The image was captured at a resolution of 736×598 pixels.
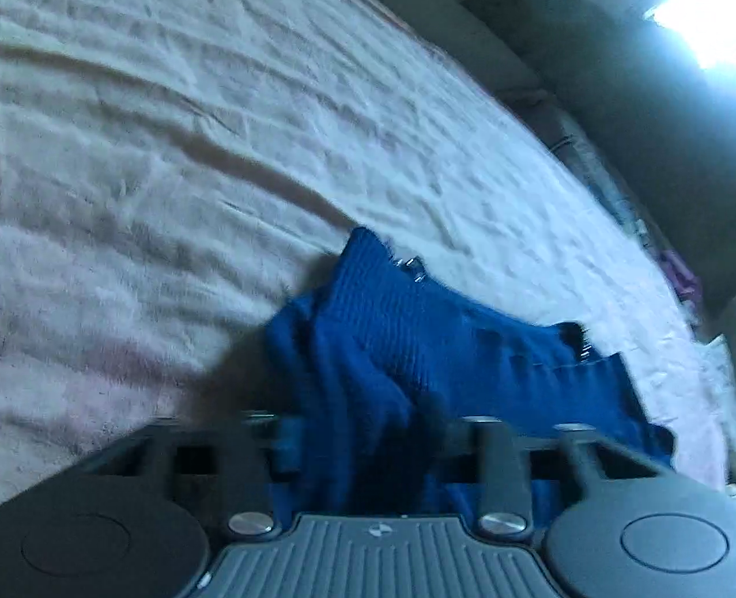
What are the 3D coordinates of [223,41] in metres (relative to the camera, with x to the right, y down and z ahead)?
(-0.090, -0.159, 0.221)

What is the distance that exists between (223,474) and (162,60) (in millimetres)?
208

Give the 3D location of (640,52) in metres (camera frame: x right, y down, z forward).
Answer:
(0.906, -0.827, 1.045)

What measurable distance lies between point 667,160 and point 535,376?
5.314 ft

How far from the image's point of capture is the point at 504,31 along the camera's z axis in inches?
43.72

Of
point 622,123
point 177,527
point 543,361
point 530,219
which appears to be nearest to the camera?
point 177,527

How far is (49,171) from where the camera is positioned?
0.401ft

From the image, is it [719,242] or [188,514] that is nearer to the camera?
[188,514]

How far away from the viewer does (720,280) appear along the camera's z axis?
1.712 metres

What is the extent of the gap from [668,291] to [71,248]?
1.040 meters

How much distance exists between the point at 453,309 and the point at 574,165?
0.931m

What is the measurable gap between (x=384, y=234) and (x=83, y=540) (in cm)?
20.6

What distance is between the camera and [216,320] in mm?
148

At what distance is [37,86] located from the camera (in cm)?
12.7

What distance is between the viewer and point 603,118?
126.2 centimetres

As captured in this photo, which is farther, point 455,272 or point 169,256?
point 455,272

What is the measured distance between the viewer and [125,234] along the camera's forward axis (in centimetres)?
13.7

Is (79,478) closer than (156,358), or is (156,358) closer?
(79,478)

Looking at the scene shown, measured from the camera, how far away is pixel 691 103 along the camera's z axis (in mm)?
1120

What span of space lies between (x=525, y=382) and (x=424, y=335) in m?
0.092

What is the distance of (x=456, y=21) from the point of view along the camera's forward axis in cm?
111.2

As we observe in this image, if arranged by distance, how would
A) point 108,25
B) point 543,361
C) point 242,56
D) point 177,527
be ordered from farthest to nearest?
point 543,361 → point 242,56 → point 108,25 → point 177,527

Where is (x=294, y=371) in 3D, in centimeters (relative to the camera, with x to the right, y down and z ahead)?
(-2.4, 2.4, 13.8)
